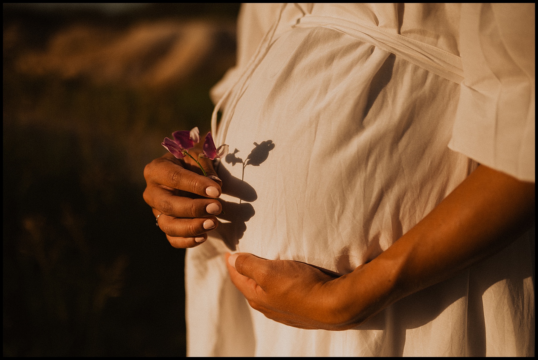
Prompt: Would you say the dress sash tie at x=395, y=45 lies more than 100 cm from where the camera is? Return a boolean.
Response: false

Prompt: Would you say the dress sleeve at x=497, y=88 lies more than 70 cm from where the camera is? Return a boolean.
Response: false

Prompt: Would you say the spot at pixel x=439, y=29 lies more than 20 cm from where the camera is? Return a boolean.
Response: true

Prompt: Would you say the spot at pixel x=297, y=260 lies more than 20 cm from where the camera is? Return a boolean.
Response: true

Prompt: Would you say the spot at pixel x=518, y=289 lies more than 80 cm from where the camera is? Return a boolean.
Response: false

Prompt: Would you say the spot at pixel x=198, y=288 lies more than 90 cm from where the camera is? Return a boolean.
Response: false

